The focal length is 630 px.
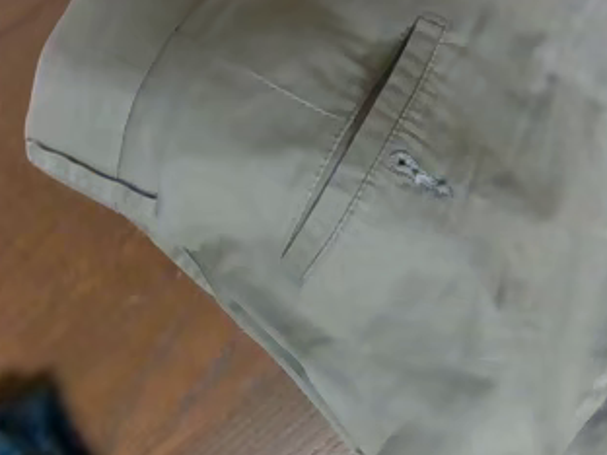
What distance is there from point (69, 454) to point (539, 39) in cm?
27.1

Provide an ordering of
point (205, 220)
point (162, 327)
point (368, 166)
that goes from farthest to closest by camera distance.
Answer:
point (162, 327) → point (205, 220) → point (368, 166)

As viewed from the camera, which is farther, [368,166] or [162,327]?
[162,327]

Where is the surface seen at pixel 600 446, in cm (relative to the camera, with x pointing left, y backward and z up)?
(-11.8, -23.4, -8.7)

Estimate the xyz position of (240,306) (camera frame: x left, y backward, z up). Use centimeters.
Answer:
(2.6, -27.2, -3.4)

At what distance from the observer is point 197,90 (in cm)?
22.2

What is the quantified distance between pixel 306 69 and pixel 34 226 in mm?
155

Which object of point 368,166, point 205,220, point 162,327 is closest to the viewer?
point 368,166

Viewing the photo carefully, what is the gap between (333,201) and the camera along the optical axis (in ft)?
0.708

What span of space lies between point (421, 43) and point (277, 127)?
63 mm

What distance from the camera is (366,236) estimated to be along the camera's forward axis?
0.218 meters

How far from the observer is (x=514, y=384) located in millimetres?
220

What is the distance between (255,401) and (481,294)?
123mm

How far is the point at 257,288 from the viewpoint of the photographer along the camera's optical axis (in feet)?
0.857

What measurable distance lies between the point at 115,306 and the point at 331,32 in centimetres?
15.6

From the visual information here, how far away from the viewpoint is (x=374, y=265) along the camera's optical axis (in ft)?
0.727

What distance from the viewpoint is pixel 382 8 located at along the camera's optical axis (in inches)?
9.42

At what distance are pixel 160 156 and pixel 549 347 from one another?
156 mm

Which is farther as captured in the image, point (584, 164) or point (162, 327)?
point (162, 327)

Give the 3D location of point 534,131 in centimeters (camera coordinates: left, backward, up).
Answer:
(-8.4, -22.4, 3.5)

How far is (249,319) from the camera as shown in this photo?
0.889 ft

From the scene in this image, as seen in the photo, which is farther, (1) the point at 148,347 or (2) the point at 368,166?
(1) the point at 148,347

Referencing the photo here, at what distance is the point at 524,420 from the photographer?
0.223 metres
